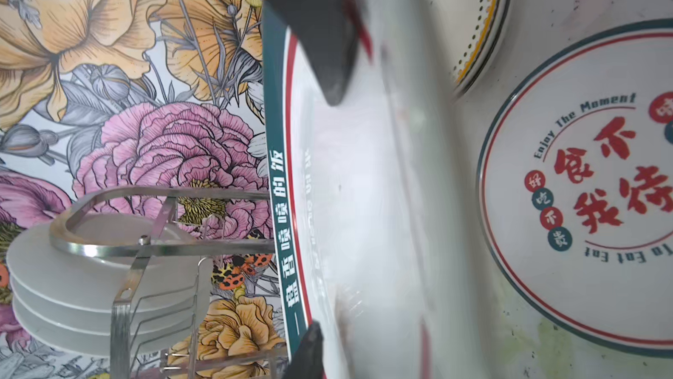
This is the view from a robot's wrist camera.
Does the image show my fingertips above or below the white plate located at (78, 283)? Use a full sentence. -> In the image, the fingertips are below the white plate located at (78, 283).
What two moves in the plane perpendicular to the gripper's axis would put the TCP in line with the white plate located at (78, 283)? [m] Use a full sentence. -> In the end effector's frame, pointing the fingers straight at the white plate located at (78, 283) calls for a shift of 0.247 meters to the left and 0.107 meters down.
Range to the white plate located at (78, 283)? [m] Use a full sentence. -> The range from the camera to the white plate located at (78, 283) is 0.256 meters.
